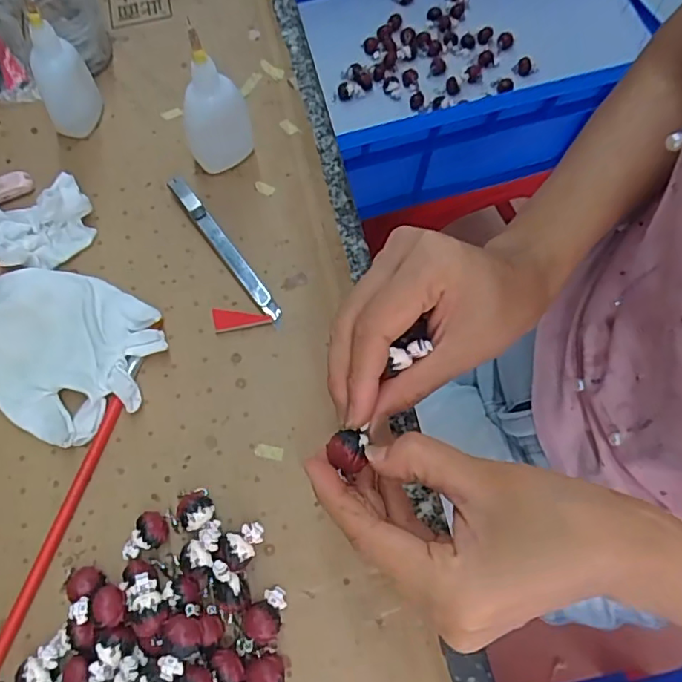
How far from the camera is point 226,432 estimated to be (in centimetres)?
33.7

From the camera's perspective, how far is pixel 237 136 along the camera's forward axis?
1.283 feet

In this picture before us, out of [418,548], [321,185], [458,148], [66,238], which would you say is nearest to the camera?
[418,548]

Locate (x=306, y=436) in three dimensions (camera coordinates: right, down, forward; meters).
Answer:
(-0.023, 0.058, 0.340)

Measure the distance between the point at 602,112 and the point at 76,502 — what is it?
15.36 inches

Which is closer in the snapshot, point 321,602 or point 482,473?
point 482,473

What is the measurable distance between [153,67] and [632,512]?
44.0cm

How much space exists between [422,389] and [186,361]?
16.2 cm

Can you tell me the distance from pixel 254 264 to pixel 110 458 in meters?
0.15

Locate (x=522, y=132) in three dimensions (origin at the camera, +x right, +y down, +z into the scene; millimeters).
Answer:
(189, -221, 640)

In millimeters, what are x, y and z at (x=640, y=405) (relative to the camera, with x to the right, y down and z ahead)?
(163, 37, 335)

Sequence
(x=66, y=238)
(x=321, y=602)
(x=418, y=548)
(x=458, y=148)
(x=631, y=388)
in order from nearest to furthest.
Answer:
(x=418, y=548)
(x=321, y=602)
(x=631, y=388)
(x=66, y=238)
(x=458, y=148)

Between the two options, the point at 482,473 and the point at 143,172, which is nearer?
the point at 482,473

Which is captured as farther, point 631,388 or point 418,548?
point 631,388

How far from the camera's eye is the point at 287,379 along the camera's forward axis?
1.156 ft

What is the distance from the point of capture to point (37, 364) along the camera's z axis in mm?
335

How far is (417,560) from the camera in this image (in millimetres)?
212

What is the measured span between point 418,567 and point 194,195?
0.937 feet

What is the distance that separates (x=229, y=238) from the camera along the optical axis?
1.240 ft

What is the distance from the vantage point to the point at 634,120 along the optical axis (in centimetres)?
34.1

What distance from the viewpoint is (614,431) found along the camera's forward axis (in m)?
0.35

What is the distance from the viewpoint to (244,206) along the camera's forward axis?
15.50 inches

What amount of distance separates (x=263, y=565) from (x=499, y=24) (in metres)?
0.78
